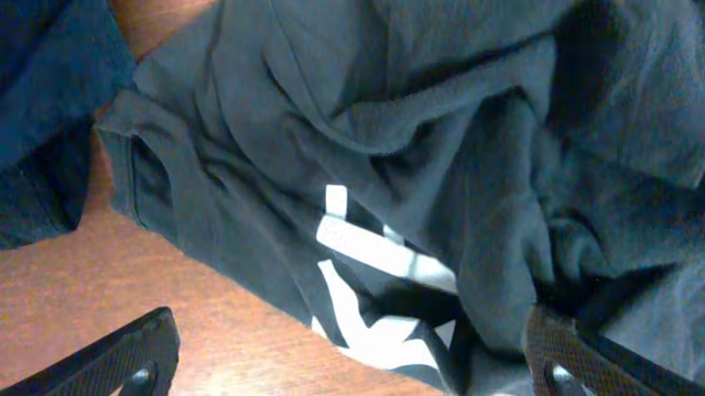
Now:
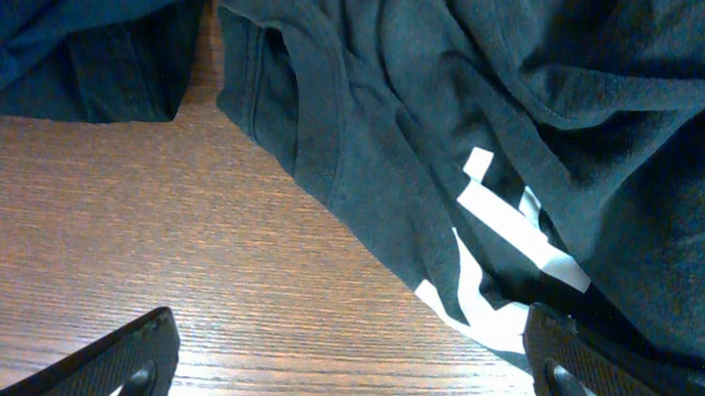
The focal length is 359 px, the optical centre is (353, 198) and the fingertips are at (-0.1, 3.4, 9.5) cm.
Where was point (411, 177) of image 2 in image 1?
[271, 228]
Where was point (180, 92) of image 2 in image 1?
[79, 204]
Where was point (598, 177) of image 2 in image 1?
[411, 190]
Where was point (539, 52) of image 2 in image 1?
[342, 99]
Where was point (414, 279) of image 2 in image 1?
[306, 317]
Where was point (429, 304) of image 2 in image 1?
[324, 336]
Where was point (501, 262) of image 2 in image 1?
[374, 283]
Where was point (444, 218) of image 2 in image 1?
[309, 256]
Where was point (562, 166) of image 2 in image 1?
[385, 187]
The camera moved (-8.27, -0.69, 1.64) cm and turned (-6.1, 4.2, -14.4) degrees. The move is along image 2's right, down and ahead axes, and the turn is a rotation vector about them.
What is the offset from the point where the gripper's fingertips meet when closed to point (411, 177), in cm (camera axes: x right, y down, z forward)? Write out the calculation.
Same point in image 1: (271, 228)
Lens distortion: small
Without the rotation = (271, 228) rotated by (6.1, -4.2, 14.4) degrees = (243, 165)
Disparity in x = 243 - 411 = -168 px
Pixels from centre = 243 - 353 = -110 px
Depth = (focal length * move right - pixels from centre * move ahead) / disparity = (359 * (-8.27) - (-110) * 1.64) / (-168) = (-2968.93 - (-180.4)) / (-168) = -2788.53 / (-168) = 16.6 cm
Right of the camera = (x - centre x) * depth / focal length = (411 - 353) * 16.6 / 359 = 2.7 cm
Down from the camera = (y - centre y) * depth / focal length = (177 - 198) * 16.6 / 359 = -1.0 cm
From the fingertips = (right, down, depth) - fingertips = (2.7, -1.0, 16.6) - (-0.1, 3.4, 9.5) = (2.8, -4.4, 7.1) cm
If I closed now, would that point be between the fingertips? no
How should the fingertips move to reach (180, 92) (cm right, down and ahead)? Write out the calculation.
Same point in image 1: (79, 204)
Lens distortion: small
Without the rotation = (79, 204) rotated by (6.1, -4.2, 14.4) degrees = (43, 88)
Disparity in x = 43 - 180 = -137 px
Pixels from centre = 43 - 353 = -310 px
Depth = (focal length * move right - pixels from centre * move ahead) / disparity = (359 * (-8.27) - (-310) * 1.64) / (-137) = (-2968.93 - (-508.4)) / (-137) = -2460.53 / (-137) = 18.0 cm
Right of the camera ≈ -8.8 cm
Down from the camera ≈ -5.4 cm
From the fingertips = (right, down, depth) - fingertips = (-8.8, -5.4, 18.0) - (-0.1, 3.4, 9.5) = (-8.7, -8.8, 8.5) cm
If I closed now, would that point be between the fingertips? no
